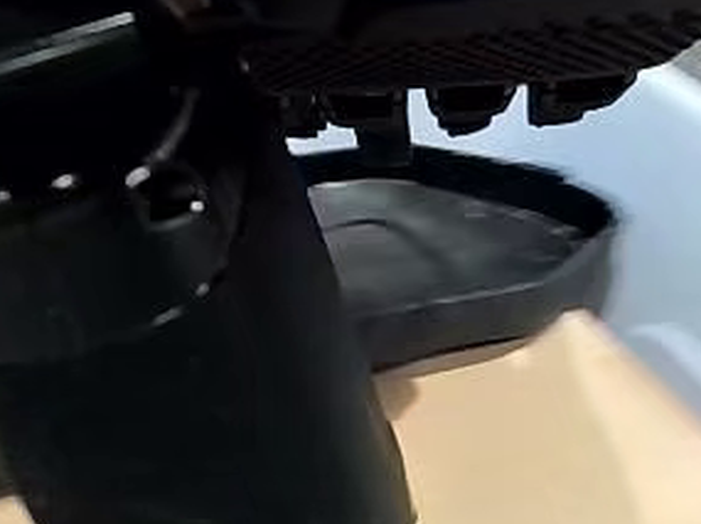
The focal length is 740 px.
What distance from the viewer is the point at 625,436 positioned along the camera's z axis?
214mm

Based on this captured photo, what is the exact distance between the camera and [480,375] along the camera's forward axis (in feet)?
0.774

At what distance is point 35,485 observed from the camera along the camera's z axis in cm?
7.4

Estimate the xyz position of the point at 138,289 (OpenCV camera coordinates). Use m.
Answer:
(-0.018, 0.002, 0.064)

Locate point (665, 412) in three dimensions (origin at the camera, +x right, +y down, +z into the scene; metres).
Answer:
(0.096, 0.046, 0.220)

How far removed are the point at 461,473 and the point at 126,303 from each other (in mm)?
161

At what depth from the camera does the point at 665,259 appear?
28.9 cm

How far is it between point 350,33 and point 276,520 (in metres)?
0.048

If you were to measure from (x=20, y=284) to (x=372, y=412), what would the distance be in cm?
3.9

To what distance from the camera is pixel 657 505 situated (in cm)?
19.7

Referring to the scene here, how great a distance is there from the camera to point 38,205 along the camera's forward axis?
0.062 meters

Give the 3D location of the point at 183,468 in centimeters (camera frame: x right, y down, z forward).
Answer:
(-1.6, 2.0, 7.1)

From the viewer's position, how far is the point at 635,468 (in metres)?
0.206

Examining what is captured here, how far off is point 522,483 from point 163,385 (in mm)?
159

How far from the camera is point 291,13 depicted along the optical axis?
6.1cm

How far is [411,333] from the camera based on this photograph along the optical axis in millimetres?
240

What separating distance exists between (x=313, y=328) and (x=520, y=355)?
0.180 m
